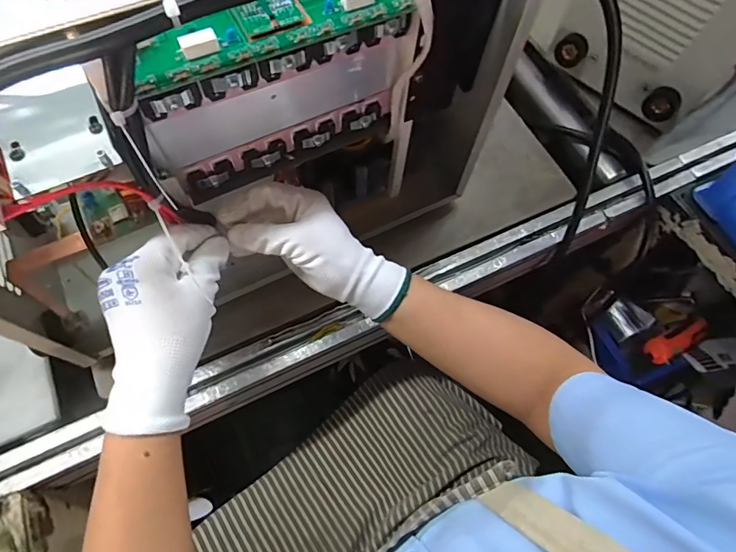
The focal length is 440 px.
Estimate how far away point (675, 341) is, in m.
0.747
